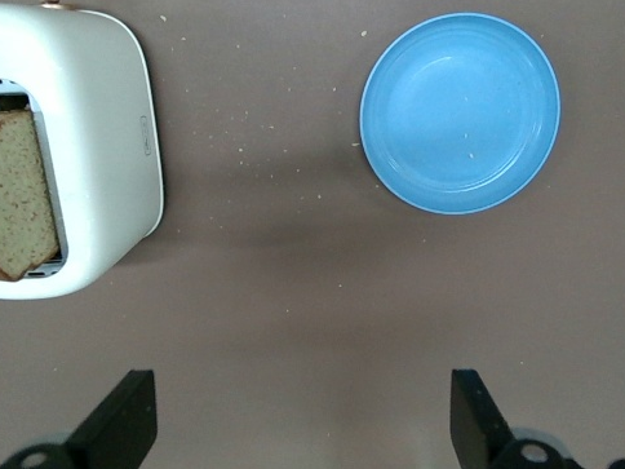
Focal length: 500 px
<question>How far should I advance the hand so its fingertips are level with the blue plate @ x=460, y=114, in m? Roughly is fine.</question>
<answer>It's 0.36 meters.</answer>
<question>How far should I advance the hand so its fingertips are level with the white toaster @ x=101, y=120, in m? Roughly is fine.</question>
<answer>It's 0.23 meters.</answer>
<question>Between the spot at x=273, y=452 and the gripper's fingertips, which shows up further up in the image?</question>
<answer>In the image, the gripper's fingertips appear further up.</answer>
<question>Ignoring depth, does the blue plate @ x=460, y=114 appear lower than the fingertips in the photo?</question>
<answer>No.</answer>
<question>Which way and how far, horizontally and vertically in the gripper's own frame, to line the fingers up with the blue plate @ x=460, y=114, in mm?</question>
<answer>Shift 135 millimeters right and 109 millimeters up.</answer>
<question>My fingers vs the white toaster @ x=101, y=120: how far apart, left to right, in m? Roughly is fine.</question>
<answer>About 0.17 meters left, I think.</answer>
